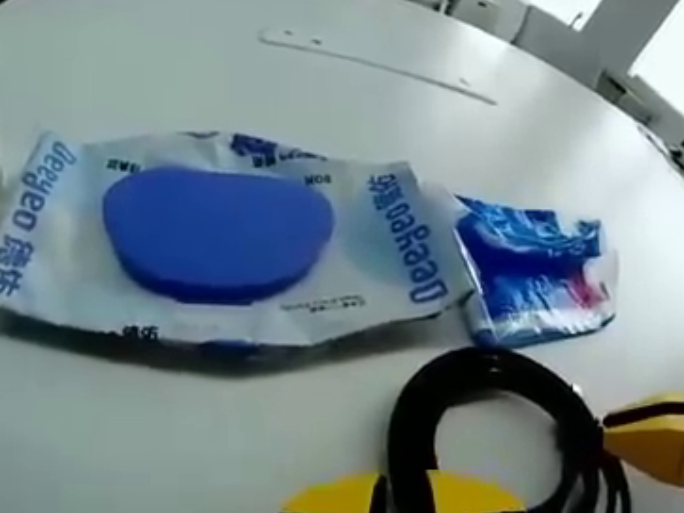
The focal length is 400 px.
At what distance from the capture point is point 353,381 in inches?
5.76

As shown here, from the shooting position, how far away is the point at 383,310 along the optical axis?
15.7 cm

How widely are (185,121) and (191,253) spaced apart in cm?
12.1

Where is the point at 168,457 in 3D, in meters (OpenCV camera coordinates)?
(-0.059, 0.062, 0.108)

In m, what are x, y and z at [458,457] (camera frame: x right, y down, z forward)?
(0.044, 0.078, 0.135)

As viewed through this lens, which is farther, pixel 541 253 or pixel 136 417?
pixel 541 253

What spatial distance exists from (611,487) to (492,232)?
0.140 metres

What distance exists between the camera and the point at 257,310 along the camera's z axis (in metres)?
0.147

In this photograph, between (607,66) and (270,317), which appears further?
(607,66)

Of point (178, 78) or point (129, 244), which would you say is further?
point (178, 78)

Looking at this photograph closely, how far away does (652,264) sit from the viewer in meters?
0.322

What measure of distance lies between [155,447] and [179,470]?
11 millimetres

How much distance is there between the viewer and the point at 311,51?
367mm

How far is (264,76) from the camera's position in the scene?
0.979ft

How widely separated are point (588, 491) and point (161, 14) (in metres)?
0.542

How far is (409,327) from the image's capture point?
17.3 centimetres

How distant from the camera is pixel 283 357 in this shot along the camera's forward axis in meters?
0.146

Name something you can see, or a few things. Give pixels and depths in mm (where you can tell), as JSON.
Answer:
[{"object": "coiled black cable", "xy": [515, 417]}, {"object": "blue oval lid", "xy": [219, 234], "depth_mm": 161}, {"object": "blue tissue pack", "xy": [537, 270], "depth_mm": 212}, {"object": "thin white strip", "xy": [374, 59], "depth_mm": 403}, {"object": "white table", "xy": [16, 474]}]
